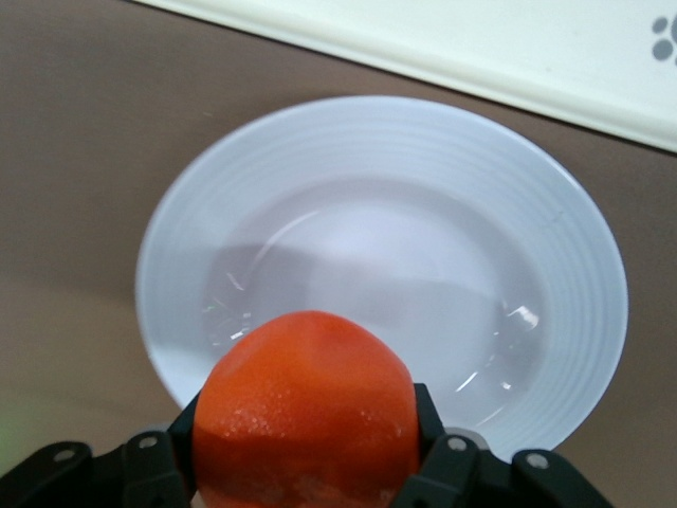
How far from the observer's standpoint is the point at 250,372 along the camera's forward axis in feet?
0.38

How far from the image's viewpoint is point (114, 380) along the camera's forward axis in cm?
26.3

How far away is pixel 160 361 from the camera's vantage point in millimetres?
205

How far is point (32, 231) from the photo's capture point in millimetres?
220

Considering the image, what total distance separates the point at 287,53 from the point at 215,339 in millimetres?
137

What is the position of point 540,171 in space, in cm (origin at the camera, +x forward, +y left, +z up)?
(15.3, -7.4, 3.2)

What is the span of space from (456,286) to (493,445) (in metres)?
0.09

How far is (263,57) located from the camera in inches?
6.63

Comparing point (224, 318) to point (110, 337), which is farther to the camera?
point (110, 337)

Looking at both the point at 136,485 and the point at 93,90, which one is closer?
the point at 136,485

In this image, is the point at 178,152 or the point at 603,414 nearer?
the point at 178,152

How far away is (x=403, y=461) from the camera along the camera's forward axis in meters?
0.11

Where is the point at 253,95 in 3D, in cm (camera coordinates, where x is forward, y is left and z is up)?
(17.6, 3.8, 7.0)

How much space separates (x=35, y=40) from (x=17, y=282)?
0.14m

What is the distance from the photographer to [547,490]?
9.2cm

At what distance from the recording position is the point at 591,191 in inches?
6.97

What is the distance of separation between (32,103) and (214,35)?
96 millimetres

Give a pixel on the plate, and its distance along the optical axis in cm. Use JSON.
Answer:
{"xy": [577, 265], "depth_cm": 16.8}
